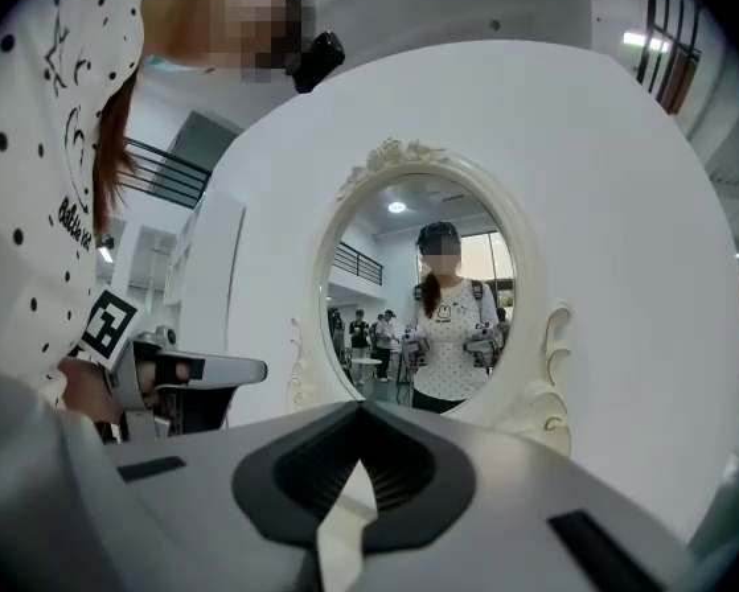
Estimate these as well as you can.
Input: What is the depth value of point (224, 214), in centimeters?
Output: around 93.4 centimeters
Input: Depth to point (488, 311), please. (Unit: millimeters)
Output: around 325 millimeters
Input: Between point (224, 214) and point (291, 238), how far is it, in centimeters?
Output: around 66.0 centimeters
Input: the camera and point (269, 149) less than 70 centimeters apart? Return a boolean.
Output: false
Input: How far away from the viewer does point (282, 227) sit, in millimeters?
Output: around 721 millimeters
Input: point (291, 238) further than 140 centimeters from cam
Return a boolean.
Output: false
